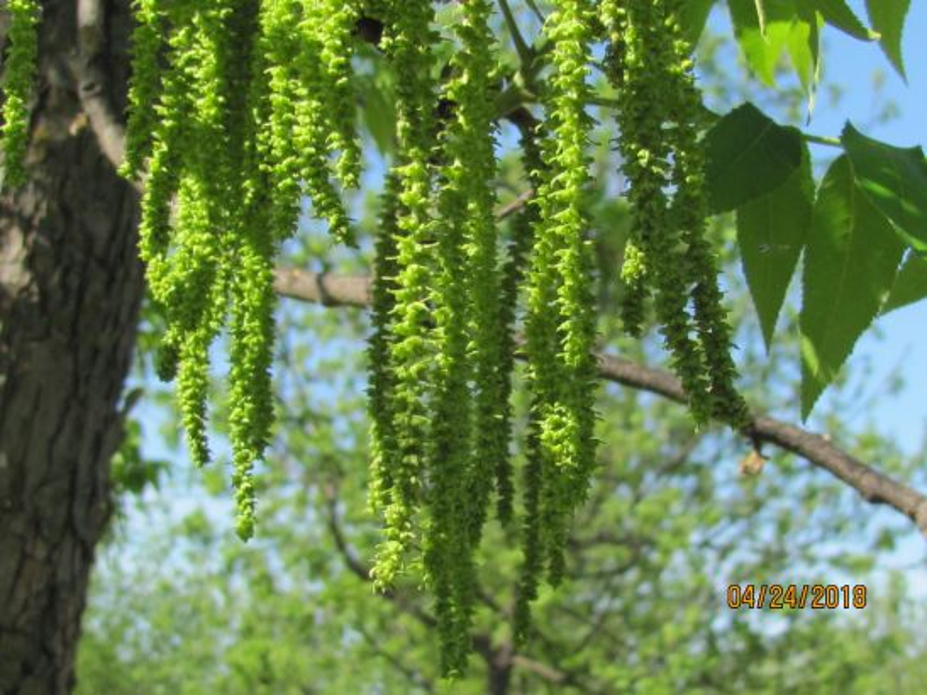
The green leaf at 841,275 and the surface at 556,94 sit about 10.4 cm from each other.
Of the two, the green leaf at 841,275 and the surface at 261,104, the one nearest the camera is the surface at 261,104.
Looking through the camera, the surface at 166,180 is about 36.0 cm away.
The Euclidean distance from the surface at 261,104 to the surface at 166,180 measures 2.5 cm.
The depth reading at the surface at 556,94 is 36.3 cm.
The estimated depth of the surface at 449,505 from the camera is 35.1 cm.
